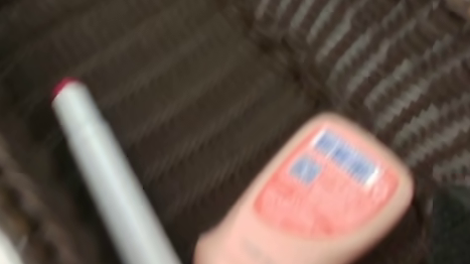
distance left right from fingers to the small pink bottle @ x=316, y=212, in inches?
Right: 2.3 inches
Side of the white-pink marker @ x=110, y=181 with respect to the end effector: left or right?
Left
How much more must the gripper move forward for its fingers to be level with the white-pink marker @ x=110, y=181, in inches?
About 4.4 inches
